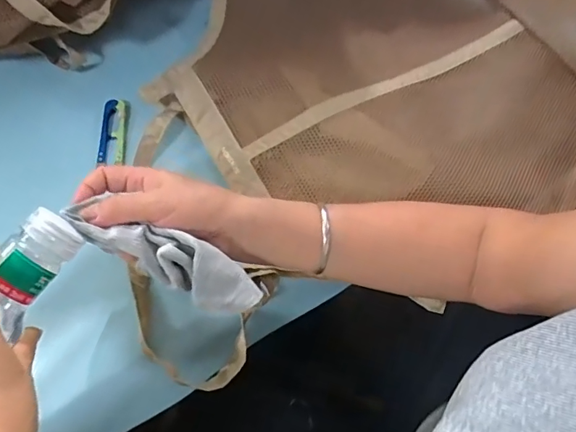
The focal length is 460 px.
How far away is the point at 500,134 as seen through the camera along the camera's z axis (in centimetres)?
48.9

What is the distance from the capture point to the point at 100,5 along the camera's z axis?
0.48m

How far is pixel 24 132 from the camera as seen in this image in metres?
0.50

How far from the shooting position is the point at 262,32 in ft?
1.75

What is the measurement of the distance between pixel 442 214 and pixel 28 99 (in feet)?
1.52

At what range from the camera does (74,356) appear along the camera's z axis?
1.261ft

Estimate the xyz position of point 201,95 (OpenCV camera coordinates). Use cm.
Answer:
(-9.2, -12.8, 48.6)

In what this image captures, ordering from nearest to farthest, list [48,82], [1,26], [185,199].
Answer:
1. [185,199]
2. [1,26]
3. [48,82]

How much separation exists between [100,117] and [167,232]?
0.793 feet

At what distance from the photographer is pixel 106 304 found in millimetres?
412

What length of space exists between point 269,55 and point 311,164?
0.522 ft

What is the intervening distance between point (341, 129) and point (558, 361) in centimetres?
28.9

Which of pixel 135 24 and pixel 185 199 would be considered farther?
pixel 135 24

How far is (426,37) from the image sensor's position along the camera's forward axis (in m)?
0.56

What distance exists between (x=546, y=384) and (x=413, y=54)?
0.43 meters

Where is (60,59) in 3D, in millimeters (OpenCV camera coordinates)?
(-267, -184, 537)

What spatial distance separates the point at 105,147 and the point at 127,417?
0.27 metres

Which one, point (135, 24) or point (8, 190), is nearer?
point (8, 190)

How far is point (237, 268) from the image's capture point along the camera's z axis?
0.34 meters

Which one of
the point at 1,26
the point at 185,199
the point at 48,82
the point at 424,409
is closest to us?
the point at 185,199

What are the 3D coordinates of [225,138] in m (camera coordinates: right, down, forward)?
(-0.065, -0.080, 0.474)

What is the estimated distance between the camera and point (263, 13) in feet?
1.76

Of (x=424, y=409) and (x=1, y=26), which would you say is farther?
(x=424, y=409)
